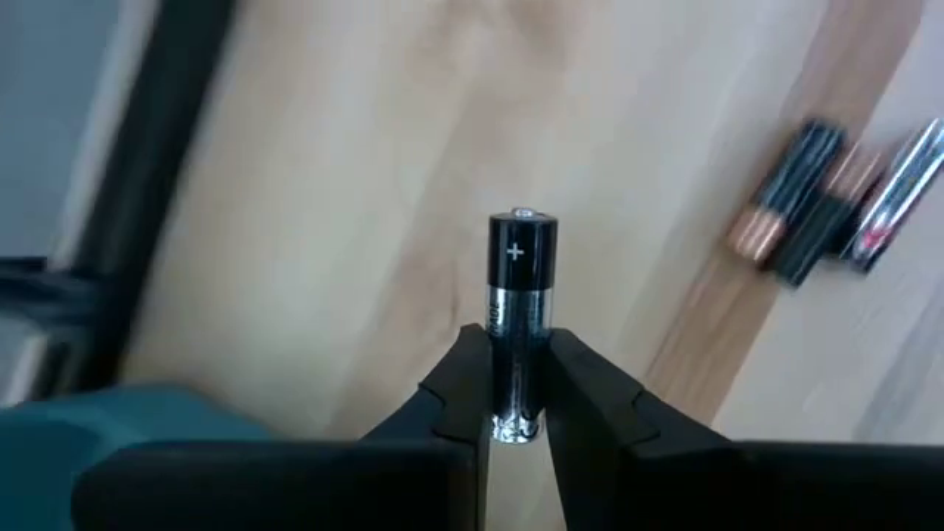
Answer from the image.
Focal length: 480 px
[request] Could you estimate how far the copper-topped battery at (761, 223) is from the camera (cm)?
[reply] roughly 15.8 cm
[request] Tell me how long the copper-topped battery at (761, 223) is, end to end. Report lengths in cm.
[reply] roughly 5.2 cm
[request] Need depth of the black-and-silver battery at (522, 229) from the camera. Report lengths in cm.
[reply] roughly 9.2 cm
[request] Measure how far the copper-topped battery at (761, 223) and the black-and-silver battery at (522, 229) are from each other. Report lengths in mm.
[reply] roughly 109 mm
